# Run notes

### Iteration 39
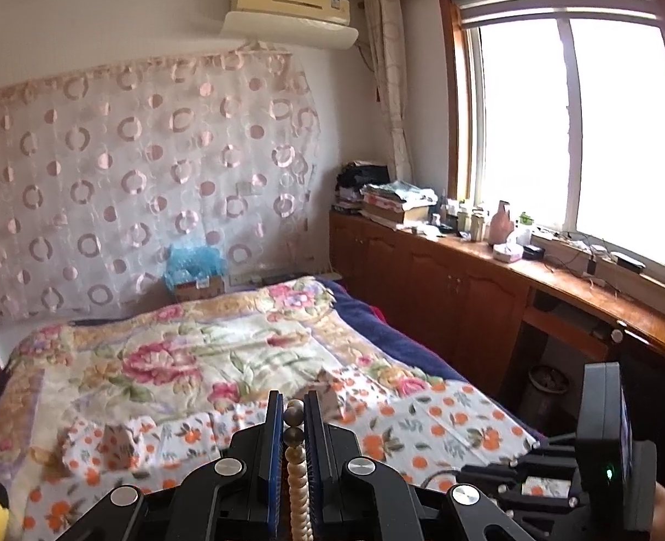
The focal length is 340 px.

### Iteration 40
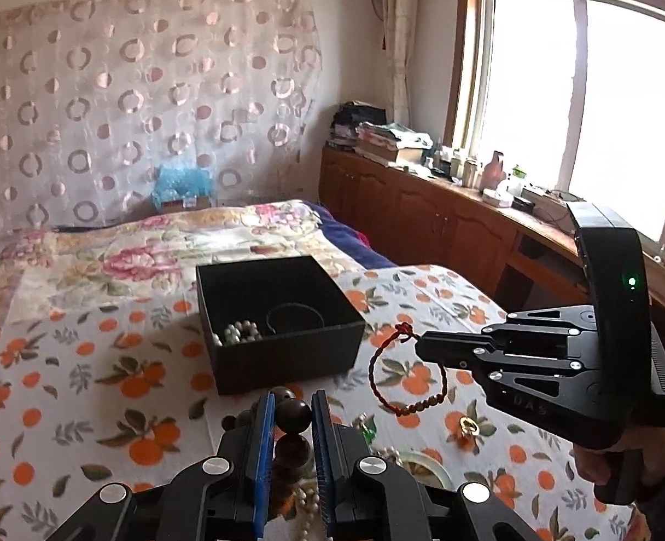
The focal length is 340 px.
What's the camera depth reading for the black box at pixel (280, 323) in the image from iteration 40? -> Looking through the camera, the black box at pixel (280, 323) in the image from iteration 40 is about 33.9 cm away.

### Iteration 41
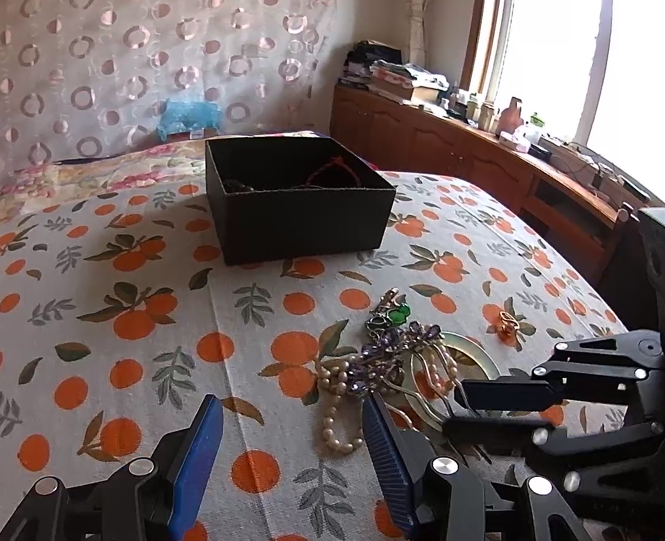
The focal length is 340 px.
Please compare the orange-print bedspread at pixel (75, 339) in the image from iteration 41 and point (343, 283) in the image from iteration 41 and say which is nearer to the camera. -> Of the two, the orange-print bedspread at pixel (75, 339) in the image from iteration 41 and point (343, 283) in the image from iteration 41, the one nearest the camera is the orange-print bedspread at pixel (75, 339) in the image from iteration 41.

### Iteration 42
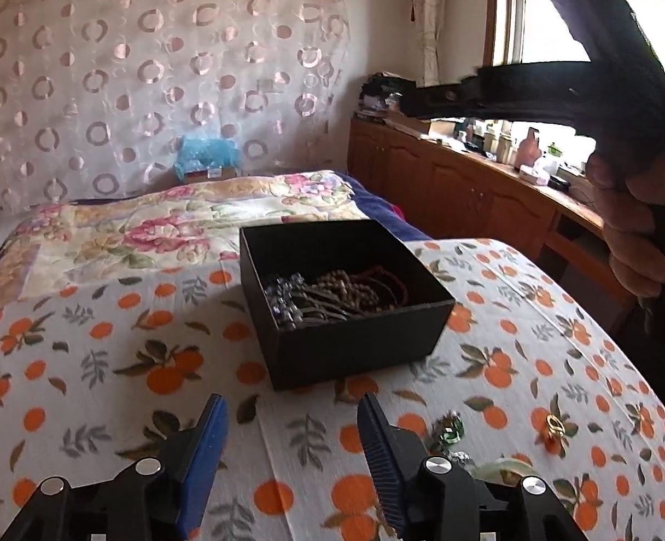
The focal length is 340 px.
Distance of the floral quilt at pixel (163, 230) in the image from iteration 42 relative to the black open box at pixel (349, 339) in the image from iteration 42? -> From the black open box at pixel (349, 339) in the image from iteration 42 to the floral quilt at pixel (163, 230) in the image from iteration 42 it is 96.6 cm.
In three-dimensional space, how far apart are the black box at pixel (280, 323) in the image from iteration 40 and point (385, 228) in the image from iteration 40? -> Point (385, 228) in the image from iteration 40 lies at a distance from the black box at pixel (280, 323) in the image from iteration 40 of about 163.4 cm.

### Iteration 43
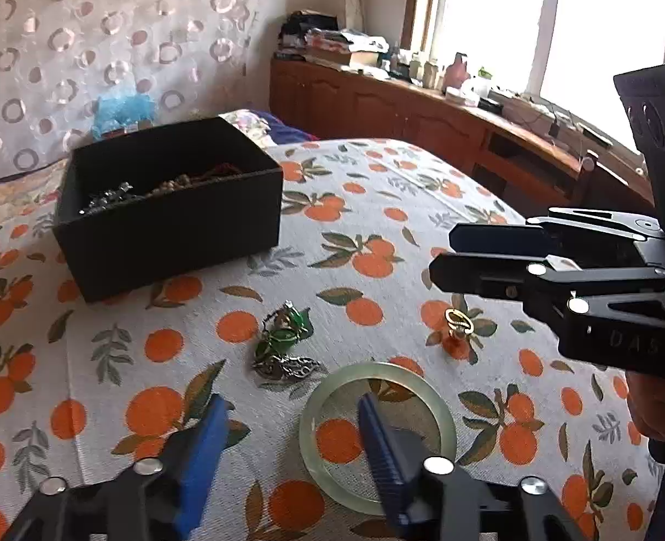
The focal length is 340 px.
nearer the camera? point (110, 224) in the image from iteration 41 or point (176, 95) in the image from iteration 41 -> Of the two, point (110, 224) in the image from iteration 41 and point (176, 95) in the image from iteration 41, the one nearest the camera is point (110, 224) in the image from iteration 41.

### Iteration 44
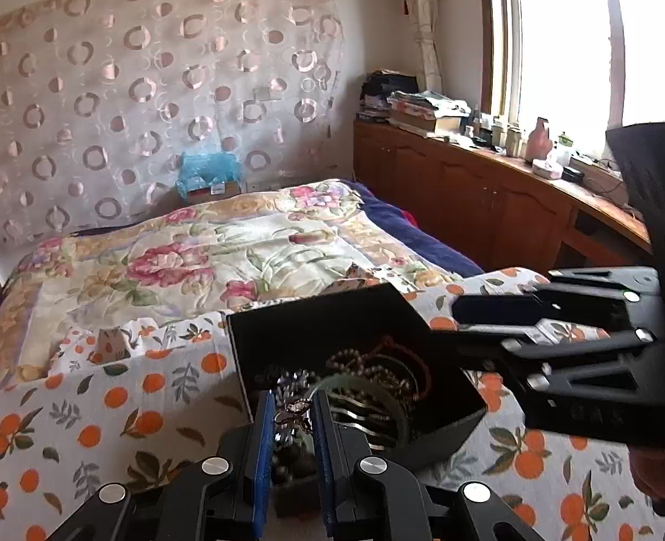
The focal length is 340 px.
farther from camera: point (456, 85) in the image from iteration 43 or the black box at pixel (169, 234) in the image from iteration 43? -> Seen from the camera, of point (456, 85) in the image from iteration 43 and the black box at pixel (169, 234) in the image from iteration 43 the further one is point (456, 85) in the image from iteration 43.
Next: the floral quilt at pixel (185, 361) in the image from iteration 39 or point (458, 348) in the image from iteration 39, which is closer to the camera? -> When the floral quilt at pixel (185, 361) in the image from iteration 39 and point (458, 348) in the image from iteration 39 are compared by distance to the camera, the closer is the floral quilt at pixel (185, 361) in the image from iteration 39.
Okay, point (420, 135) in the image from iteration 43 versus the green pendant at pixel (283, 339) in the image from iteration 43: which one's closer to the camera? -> Comparing point (420, 135) in the image from iteration 43 and the green pendant at pixel (283, 339) in the image from iteration 43, the smaller distance from the camera belongs to the green pendant at pixel (283, 339) in the image from iteration 43.
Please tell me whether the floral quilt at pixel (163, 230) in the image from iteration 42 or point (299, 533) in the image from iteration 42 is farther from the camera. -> When the floral quilt at pixel (163, 230) in the image from iteration 42 and point (299, 533) in the image from iteration 42 are compared by camera distance, the farther is the floral quilt at pixel (163, 230) in the image from iteration 42.
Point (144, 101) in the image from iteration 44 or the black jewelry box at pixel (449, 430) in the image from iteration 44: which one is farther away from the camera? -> Of point (144, 101) in the image from iteration 44 and the black jewelry box at pixel (449, 430) in the image from iteration 44, the one with the larger depth is point (144, 101) in the image from iteration 44.
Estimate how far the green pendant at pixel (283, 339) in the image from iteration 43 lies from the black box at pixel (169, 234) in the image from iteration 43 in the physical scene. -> The estimated distance from the green pendant at pixel (283, 339) in the image from iteration 43 to the black box at pixel (169, 234) in the image from iteration 43 is 8.2 cm.
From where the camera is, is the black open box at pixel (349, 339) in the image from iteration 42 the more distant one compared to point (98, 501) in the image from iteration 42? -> yes
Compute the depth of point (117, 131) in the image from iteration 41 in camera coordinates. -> Point (117, 131) in the image from iteration 41 is at a depth of 155.9 cm.
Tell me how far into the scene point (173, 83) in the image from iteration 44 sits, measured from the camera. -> Measured from the camera, point (173, 83) in the image from iteration 44 is 149.5 cm away.
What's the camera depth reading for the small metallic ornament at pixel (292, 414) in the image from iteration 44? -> The small metallic ornament at pixel (292, 414) in the image from iteration 44 has a depth from the camera of 18.1 cm.
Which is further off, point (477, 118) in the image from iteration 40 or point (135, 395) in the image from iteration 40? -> Of point (477, 118) in the image from iteration 40 and point (135, 395) in the image from iteration 40, the one farther from the camera is point (477, 118) in the image from iteration 40.
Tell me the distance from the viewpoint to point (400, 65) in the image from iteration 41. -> Point (400, 65) in the image from iteration 41 sits 161.1 cm from the camera.
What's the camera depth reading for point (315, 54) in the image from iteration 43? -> Seen from the camera, point (315, 54) in the image from iteration 43 lies at a depth of 164.4 cm.
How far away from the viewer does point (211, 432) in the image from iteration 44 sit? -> Seen from the camera, point (211, 432) in the image from iteration 44 lies at a depth of 19.7 cm.
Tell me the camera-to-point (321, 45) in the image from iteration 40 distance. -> Point (321, 45) in the image from iteration 40 sits 192.1 cm from the camera.
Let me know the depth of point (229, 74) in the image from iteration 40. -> Point (229, 74) in the image from iteration 40 has a depth from the camera of 173.8 cm.
